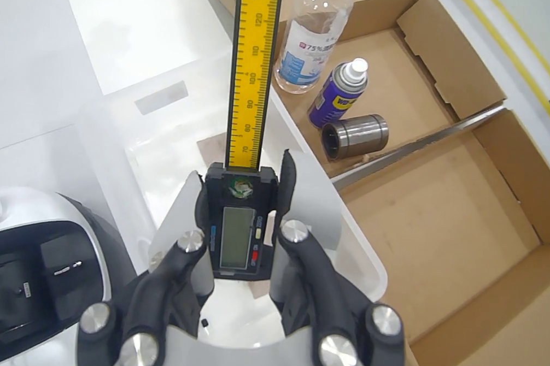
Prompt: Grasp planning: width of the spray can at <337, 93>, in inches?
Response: 1.7 in

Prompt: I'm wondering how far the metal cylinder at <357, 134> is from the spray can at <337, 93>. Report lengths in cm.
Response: 6.1 cm

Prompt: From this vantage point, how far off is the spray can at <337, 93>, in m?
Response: 0.302 m

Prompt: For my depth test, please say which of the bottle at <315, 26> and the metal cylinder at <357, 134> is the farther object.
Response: The metal cylinder

